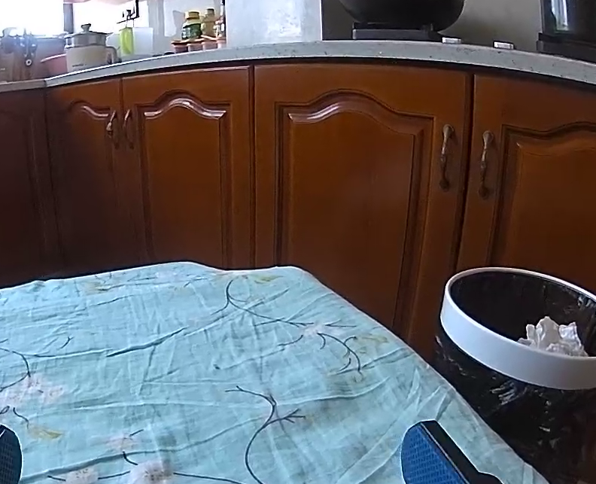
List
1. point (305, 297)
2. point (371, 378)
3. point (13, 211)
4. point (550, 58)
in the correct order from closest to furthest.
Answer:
point (371, 378) → point (305, 297) → point (550, 58) → point (13, 211)

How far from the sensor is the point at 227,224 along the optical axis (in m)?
1.091

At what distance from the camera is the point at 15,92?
1.301m

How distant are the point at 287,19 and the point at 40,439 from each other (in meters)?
1.215

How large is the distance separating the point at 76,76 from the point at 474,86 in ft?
3.785

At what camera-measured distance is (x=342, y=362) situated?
1.168ft

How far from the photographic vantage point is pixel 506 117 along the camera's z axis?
0.698 m

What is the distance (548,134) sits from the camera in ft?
2.193

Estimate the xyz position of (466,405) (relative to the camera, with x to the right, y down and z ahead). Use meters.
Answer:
(0.130, 0.115, 0.314)

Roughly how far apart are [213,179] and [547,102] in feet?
2.448

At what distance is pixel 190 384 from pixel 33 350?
0.148 m

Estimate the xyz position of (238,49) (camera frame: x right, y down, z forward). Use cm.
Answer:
(-11.2, -41.4, 93.2)

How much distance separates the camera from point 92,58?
1.556 meters

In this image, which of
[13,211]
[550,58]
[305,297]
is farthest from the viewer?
[13,211]

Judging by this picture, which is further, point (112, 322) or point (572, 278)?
point (572, 278)

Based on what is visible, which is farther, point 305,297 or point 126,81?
point 126,81

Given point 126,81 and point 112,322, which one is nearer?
point 112,322

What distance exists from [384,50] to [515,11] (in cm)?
62.9

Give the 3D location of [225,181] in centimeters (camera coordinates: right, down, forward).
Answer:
(-16.5, -14.0, 106.0)

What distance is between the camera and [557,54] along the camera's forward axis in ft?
2.577

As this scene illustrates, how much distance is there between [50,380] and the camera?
303 millimetres

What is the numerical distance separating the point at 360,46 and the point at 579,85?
1.270 feet

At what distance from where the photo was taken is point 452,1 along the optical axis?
92.9 cm
